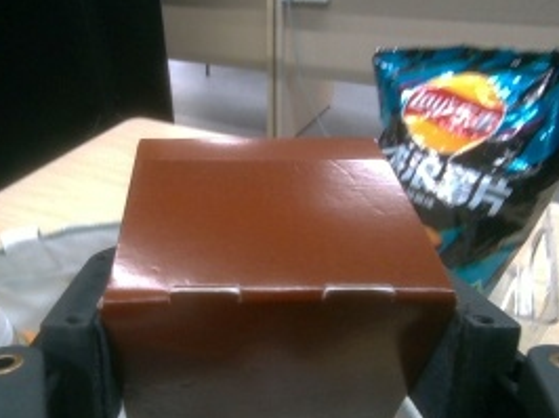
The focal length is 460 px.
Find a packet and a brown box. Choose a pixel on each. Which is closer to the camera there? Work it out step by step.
Packet: pixel (488, 110), depth: about 29.7 cm
Brown box: pixel (280, 297), depth: about 6.9 cm
Comparison: 6.9 < 29.7
Answer: brown box
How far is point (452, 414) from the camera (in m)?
0.07
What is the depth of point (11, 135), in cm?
136.9
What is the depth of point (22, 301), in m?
0.31
